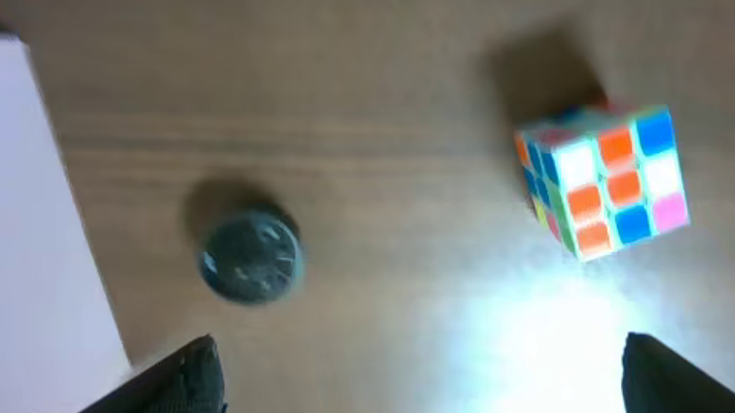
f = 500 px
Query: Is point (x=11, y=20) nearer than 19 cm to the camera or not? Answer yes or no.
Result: No
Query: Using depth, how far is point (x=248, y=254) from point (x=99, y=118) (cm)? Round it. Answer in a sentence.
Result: It comes to 10 cm.
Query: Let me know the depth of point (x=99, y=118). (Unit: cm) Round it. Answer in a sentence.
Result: That's 26 cm.
